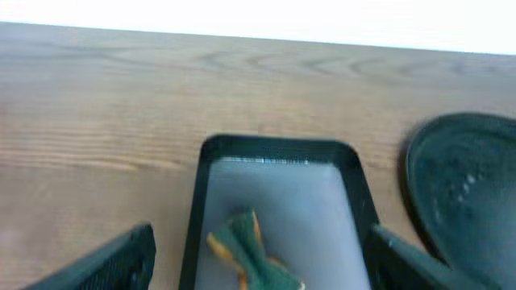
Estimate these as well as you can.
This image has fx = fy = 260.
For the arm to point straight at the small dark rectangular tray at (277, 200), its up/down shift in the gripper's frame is 0.121 metres down.
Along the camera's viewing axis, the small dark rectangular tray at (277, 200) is 0.306 metres out.
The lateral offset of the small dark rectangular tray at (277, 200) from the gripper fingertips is 0.021 metres right.
